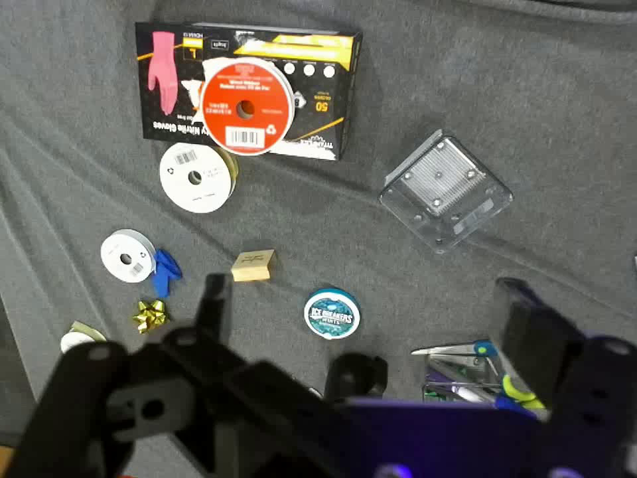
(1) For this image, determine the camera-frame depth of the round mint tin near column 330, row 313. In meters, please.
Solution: 0.690 m.
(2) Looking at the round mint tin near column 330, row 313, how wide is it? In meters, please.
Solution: 0.078 m.
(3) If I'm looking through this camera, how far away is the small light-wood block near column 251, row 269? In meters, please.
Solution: 0.649 m.
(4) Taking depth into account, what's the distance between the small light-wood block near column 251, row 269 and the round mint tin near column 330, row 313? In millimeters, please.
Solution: 134 mm.
